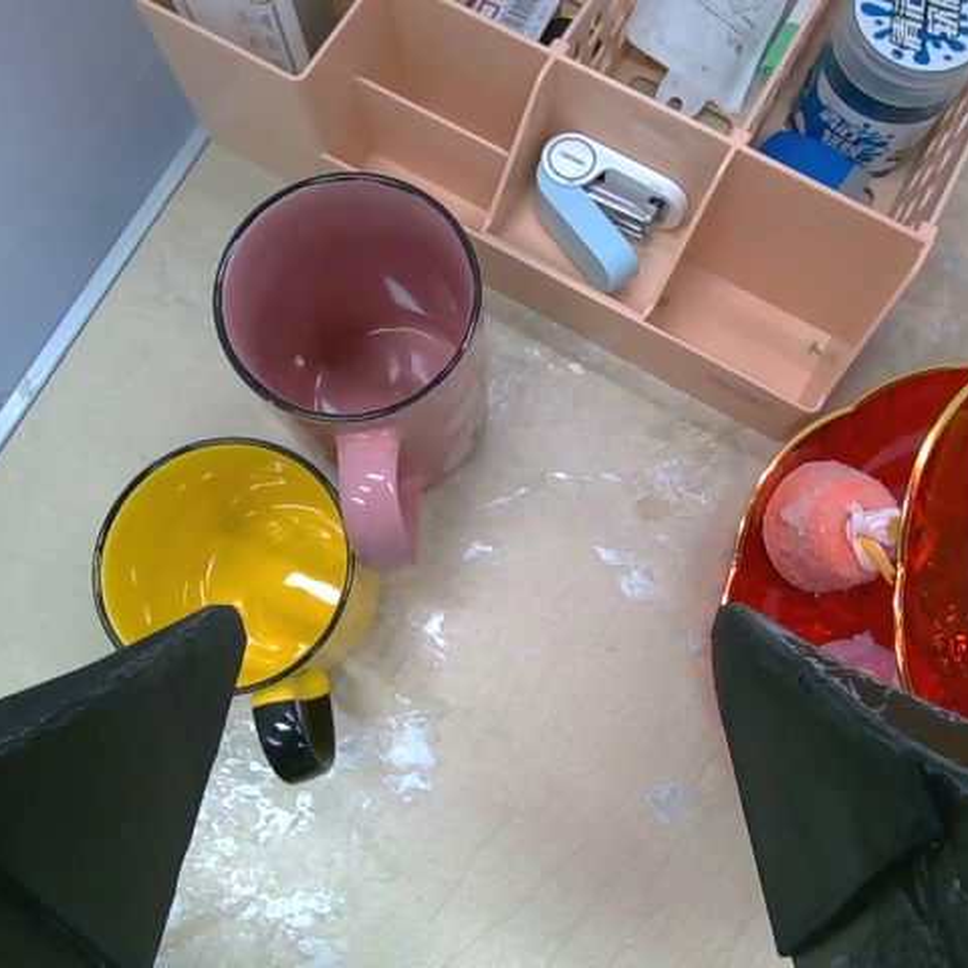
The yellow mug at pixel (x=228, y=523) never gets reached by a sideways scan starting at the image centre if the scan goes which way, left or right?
right
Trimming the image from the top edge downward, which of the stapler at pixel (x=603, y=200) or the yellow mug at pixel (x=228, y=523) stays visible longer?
the yellow mug
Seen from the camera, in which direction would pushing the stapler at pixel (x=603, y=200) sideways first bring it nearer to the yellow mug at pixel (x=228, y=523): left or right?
left
